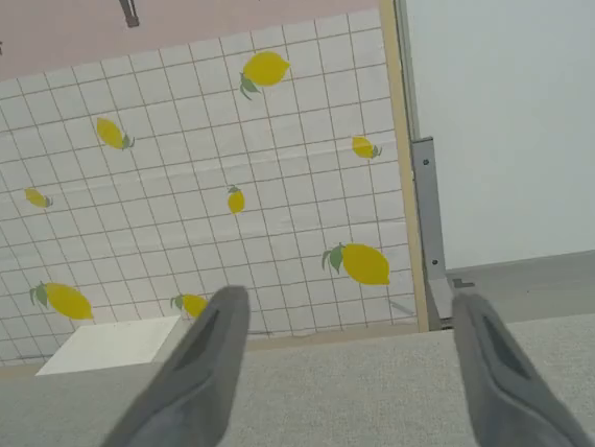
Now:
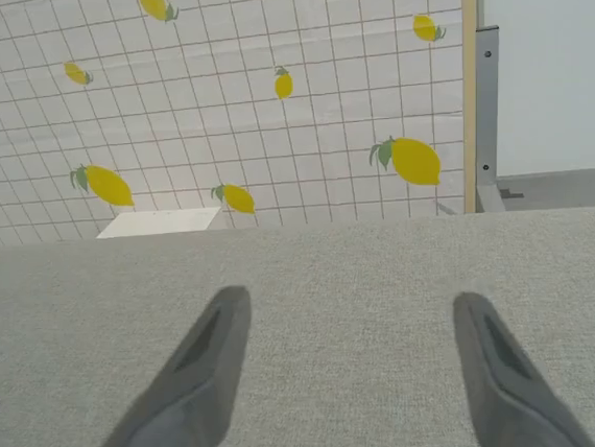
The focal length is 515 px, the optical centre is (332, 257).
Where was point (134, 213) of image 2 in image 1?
[94, 326]
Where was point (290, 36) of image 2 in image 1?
[240, 158]
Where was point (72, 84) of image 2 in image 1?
[32, 207]
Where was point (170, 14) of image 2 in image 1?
[127, 142]
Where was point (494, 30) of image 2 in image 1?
[429, 141]
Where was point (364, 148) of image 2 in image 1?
[316, 254]
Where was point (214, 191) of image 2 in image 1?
[173, 301]
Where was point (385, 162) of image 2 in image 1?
[337, 266]
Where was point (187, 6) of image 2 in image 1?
[142, 136]
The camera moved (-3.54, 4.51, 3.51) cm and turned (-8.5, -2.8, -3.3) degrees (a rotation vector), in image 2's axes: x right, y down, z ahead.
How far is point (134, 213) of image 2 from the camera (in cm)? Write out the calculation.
Match in image 1: (94, 326)
Lens distortion: small
Without the rotation = (94, 326) rotated by (8.5, 2.8, 3.3) degrees = (124, 236)
Parallax in y = 236 − 213 = 23 px
Pixels from centre = 236 − 257 = -21 px
Depth = (focal length × move down − pixels from centre × move ahead) ÷ parallax = (515 × 4.51 − (-21) × 3.51) ÷ 23 = (2322.65 − (-73.71)) ÷ 23 = 2396.36 ÷ 23 = 104.2 cm
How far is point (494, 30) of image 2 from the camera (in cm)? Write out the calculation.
Match in image 1: (429, 141)
Lens distortion: small
Without the rotation = (429, 141) rotated by (8.5, 2.8, 3.3) degrees = (470, 63)
Parallax in y = 63 − 30 = 33 px
Pixels from centre = 63 − 257 = -194 px
Depth = (focal length × move down − pixels from centre × move ahead) ÷ parallax = (515 × 4.51 − (-194) × 3.51) ÷ 33 = (2322.65 − (-680.94)) ÷ 33 = 3003.59 ÷ 33 = 91.0 cm
